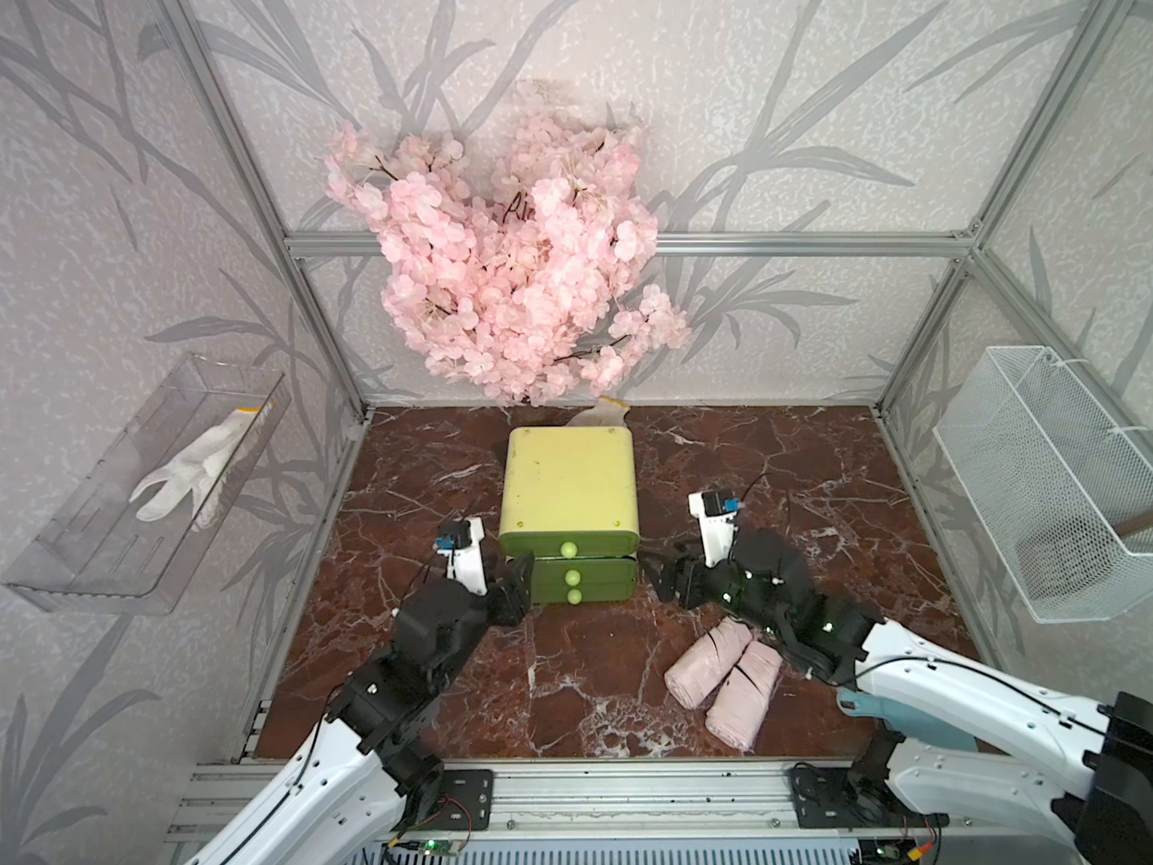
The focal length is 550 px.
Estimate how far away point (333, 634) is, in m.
0.902
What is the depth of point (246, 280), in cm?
89.2
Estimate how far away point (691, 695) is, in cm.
80.6
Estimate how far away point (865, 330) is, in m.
1.130
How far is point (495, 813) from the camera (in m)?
0.743
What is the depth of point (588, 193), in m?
0.629
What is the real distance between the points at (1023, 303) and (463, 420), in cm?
102.8
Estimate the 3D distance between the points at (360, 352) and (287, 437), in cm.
24.3
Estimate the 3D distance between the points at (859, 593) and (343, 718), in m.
0.813
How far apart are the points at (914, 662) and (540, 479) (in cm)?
51.5
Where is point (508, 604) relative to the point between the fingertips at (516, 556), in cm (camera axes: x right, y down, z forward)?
0.5, 3.8, -10.3
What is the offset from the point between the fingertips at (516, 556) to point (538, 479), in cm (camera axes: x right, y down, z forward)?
2.3, -10.2, 6.4
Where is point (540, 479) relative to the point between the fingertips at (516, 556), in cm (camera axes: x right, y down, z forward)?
2.6, -10.3, 6.4
